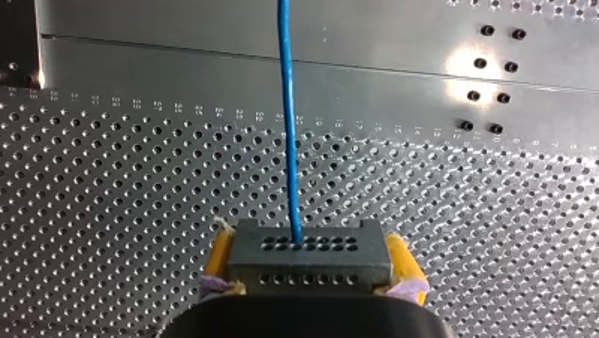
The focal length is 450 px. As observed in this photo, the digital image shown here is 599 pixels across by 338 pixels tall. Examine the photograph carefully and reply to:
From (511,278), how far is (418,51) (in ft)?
0.900

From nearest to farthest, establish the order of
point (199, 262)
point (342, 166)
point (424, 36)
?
point (424, 36), point (342, 166), point (199, 262)

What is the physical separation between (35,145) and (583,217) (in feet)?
1.880

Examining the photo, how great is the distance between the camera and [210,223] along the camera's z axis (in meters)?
0.482

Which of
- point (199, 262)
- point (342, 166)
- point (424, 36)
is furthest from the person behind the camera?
point (199, 262)

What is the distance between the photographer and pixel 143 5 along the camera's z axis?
1.379 feet

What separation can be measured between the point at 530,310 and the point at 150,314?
43.4 centimetres

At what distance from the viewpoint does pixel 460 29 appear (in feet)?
1.393

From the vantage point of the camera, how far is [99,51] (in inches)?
17.02

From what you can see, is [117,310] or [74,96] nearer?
[74,96]

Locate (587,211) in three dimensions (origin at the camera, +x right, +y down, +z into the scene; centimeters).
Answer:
(30.6, 4.5, 47.6)

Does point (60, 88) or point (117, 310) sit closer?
point (60, 88)

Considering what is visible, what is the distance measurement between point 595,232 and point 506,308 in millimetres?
126

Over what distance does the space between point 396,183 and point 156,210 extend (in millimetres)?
253

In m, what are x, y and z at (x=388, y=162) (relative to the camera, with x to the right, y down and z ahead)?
(0.091, -0.007, 0.462)

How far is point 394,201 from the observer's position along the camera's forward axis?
0.476 m

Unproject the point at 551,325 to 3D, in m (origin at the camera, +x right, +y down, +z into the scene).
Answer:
(0.292, 0.181, 0.517)

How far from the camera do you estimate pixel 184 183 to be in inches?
18.48

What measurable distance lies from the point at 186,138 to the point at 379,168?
199mm

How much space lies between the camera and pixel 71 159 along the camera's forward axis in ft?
1.515

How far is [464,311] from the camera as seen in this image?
512 millimetres

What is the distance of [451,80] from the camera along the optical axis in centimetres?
43.8

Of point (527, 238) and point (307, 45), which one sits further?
point (527, 238)
